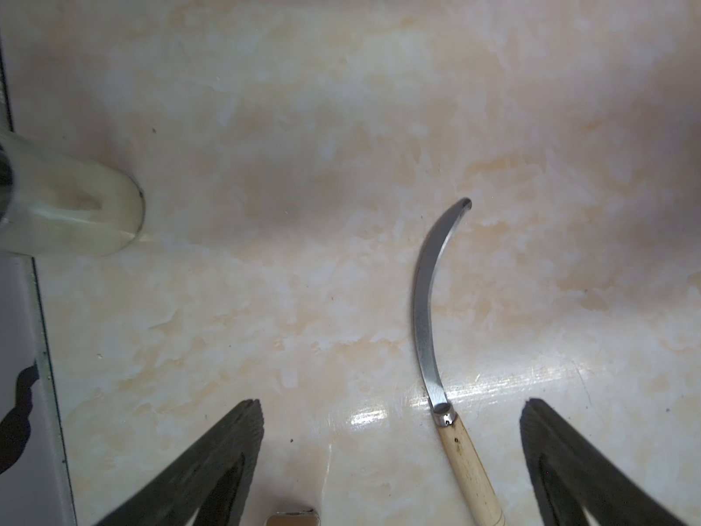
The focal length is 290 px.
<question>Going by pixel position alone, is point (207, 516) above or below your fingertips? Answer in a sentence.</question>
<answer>Point (207, 516) appears below the fingertips in the photo.</answer>
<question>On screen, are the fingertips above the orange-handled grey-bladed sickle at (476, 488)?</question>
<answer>Yes.</answer>
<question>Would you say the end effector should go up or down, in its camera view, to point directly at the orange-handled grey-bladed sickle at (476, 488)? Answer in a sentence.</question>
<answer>Go down.</answer>
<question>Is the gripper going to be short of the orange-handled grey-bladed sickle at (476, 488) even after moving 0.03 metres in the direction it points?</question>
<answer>Yes.</answer>
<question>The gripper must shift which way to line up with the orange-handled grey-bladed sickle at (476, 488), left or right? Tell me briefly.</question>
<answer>Right.</answer>
